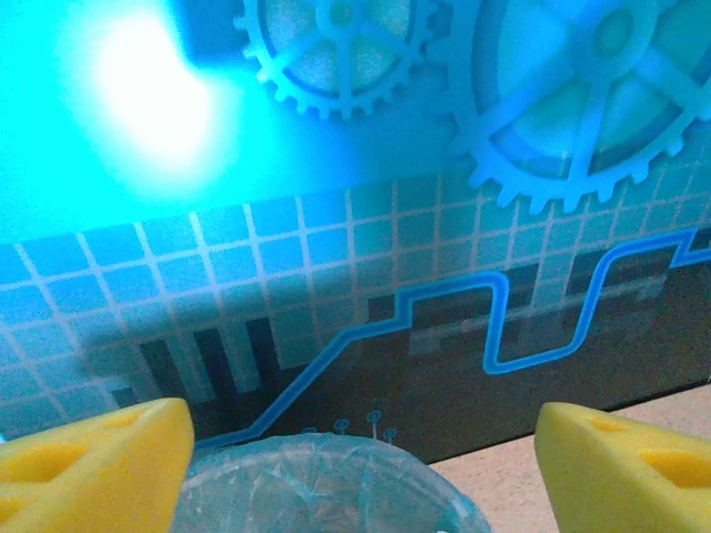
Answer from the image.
Question: How far into the scene is point (459, 233), counting from the camera?
A: 20.9 cm
B: 67.2 cm
C: 37.5 cm
D: 120.5 cm
Answer: C

Question: depth of point (279, 202)
A: 31.6 cm
B: 14.7 cm
C: 21.5 cm
D: 46.4 cm
Answer: A

Question: What's the range from the camera to point (359, 364)?
A: 69.7 cm
B: 112.6 cm
C: 43.2 cm
D: 181.8 cm
Answer: C

